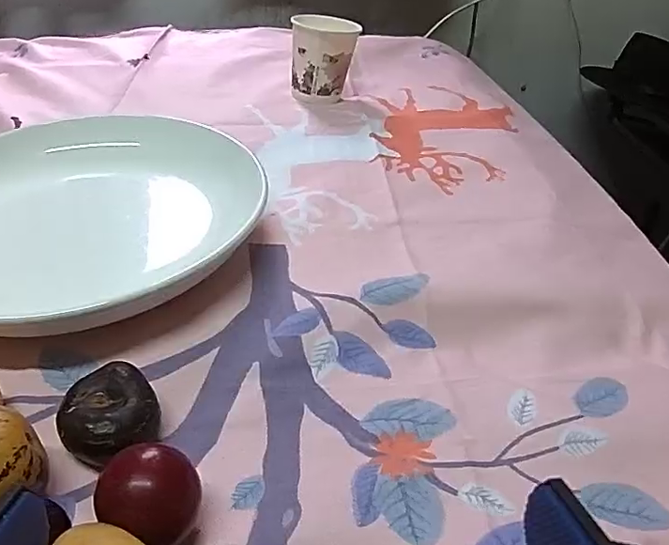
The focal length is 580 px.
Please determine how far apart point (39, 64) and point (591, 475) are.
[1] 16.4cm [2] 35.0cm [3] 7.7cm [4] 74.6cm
4
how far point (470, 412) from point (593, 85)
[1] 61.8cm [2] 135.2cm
2
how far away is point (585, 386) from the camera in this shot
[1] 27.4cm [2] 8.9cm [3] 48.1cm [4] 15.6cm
1
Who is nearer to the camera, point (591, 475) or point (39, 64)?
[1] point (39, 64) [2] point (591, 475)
2
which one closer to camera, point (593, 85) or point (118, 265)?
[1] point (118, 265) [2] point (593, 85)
1
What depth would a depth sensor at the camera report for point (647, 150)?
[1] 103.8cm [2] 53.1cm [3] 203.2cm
1
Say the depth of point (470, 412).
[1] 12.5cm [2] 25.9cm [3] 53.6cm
2
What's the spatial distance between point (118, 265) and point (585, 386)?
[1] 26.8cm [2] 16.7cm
1
